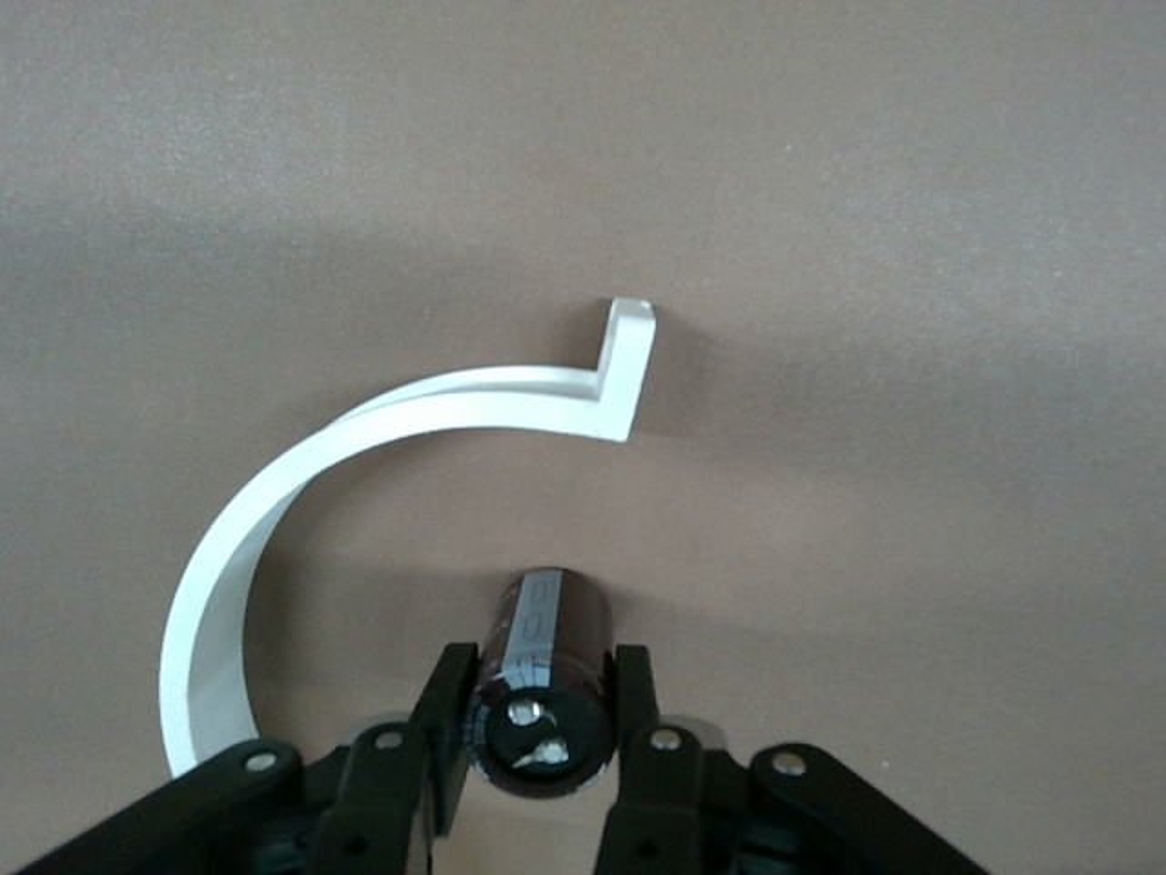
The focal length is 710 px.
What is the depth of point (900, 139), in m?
0.148
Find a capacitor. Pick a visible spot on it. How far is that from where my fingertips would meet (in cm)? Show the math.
Where the fingertips would meet: at (544, 712), depth ~ 16.4 cm
Capacitor: at (540, 719), depth ~ 13.0 cm
Ahead = object depth - fingertip depth = 13.0 - 16.4 = -3.4 cm
Right of the fingertips ~ 0.1 cm
Down from the fingertips ~ -1.2 cm
Total distance = sqrt(ahead**2 + right**2 + down**2) = sqrt((-3.4)**2 + 0.1**2 + (-1.2)**2) = 3.6 cm
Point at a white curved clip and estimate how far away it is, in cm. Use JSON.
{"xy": [204, 702], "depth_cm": 16.0}
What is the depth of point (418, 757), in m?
0.113
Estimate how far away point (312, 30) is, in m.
0.144
